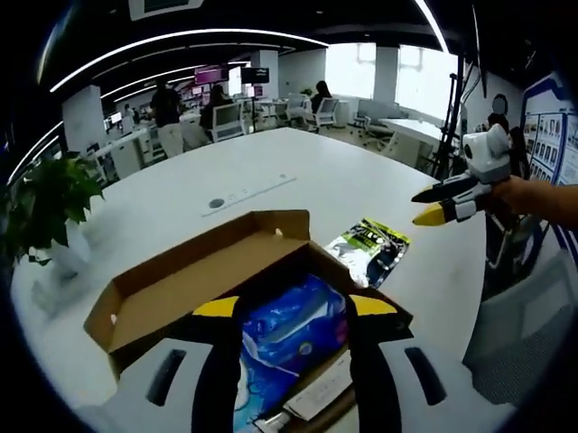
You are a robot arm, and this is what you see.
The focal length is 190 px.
<question>Compute the norm of the vector from the soft blue plastic pack at column 289, row 329 to the point at column 219, row 86. No need to be exact.</question>
<answer>2796 millimetres</answer>
<question>Compute the norm of the vector from the brown cardboard shoe box at column 271, row 270 to the point at column 246, row 231. No need to be exact.</question>
<answer>151 millimetres</answer>
<question>Compute the norm of the vector from the point at column 366, row 59 to the point at column 414, row 107. No need to be exact.</question>
<answer>1876 millimetres</answer>
